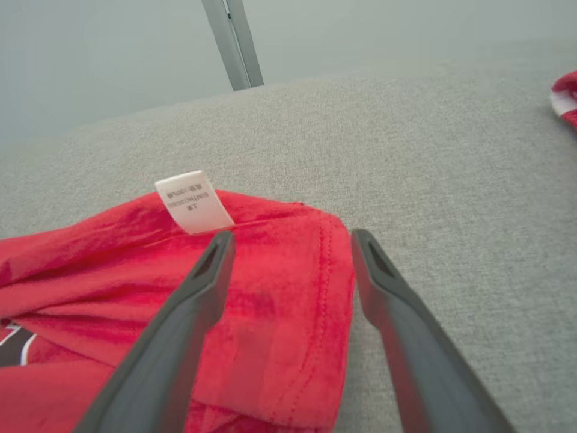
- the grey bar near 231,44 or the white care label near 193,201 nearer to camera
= white care label
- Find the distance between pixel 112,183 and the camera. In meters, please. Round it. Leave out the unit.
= 0.25
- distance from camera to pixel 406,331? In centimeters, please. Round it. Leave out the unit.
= 7
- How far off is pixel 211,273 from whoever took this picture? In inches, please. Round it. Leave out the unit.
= 3
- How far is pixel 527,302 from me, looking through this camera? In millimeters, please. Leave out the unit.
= 122
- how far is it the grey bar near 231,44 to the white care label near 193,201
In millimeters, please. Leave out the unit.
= 583
